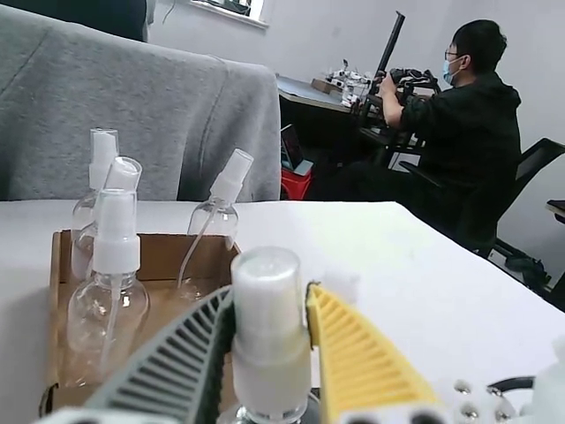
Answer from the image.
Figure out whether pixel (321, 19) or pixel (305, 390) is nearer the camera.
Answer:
pixel (305, 390)
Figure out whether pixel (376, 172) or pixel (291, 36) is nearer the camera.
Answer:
pixel (376, 172)
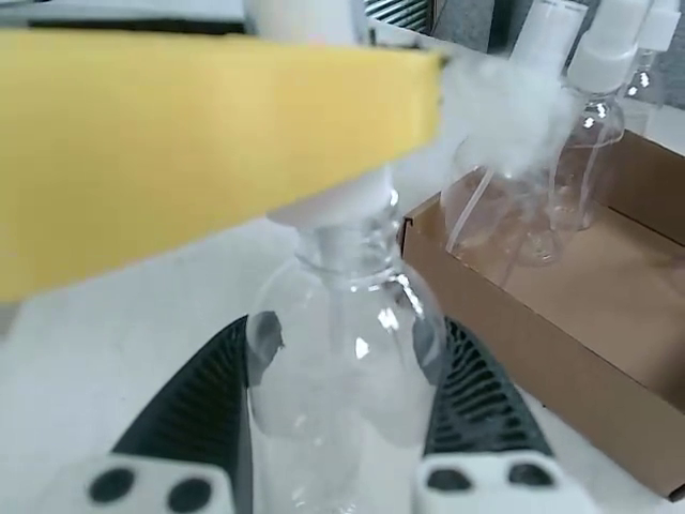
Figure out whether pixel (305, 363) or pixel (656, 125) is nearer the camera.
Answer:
pixel (305, 363)
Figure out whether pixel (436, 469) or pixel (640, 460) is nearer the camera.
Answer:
pixel (436, 469)
